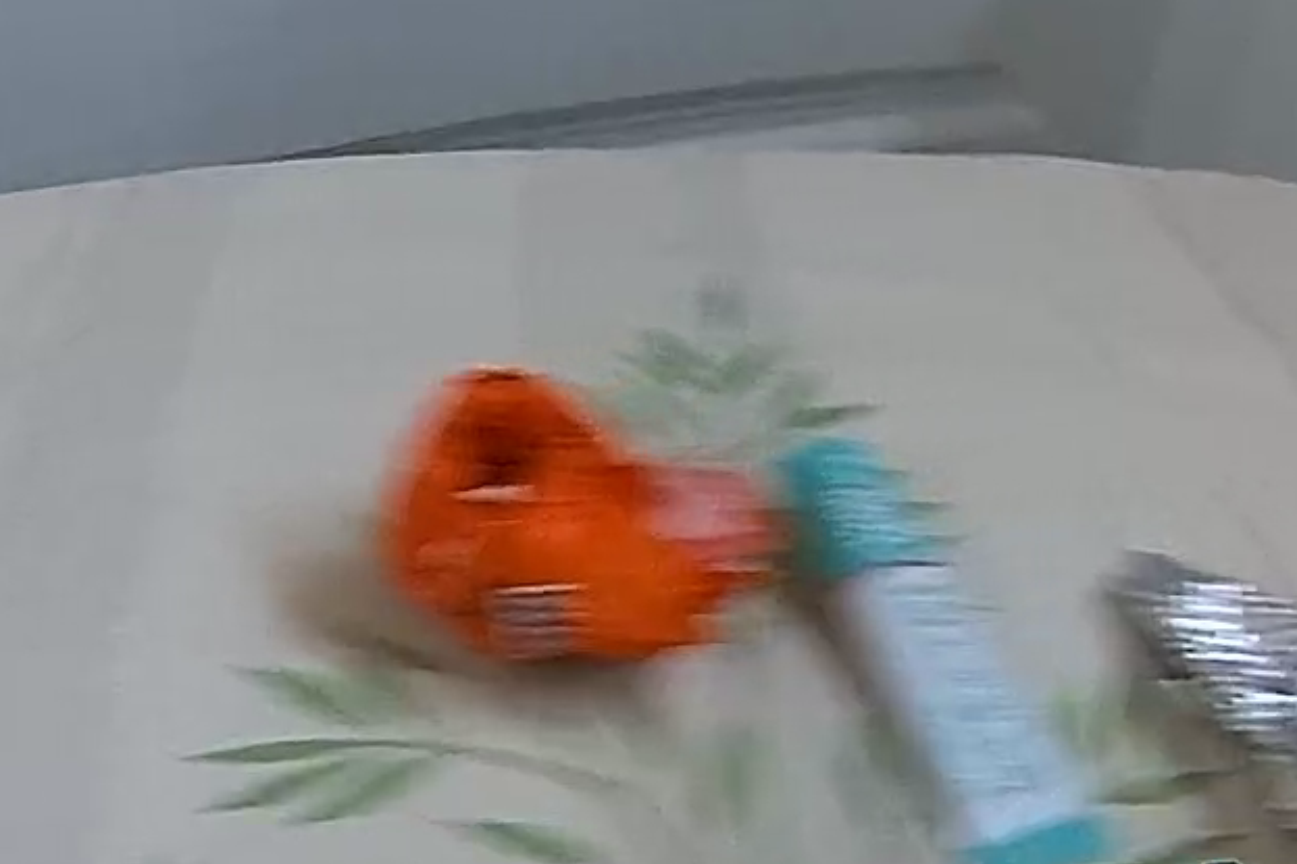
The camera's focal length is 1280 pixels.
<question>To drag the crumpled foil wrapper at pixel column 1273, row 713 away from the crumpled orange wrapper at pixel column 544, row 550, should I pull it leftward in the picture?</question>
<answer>No.</answer>
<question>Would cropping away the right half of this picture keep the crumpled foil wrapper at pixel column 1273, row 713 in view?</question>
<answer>No.</answer>
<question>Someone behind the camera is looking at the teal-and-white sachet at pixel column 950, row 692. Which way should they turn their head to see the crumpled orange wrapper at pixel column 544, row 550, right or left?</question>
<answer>Left.</answer>
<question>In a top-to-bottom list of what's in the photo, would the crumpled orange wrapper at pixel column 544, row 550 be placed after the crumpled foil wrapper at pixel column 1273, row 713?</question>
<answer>No.</answer>
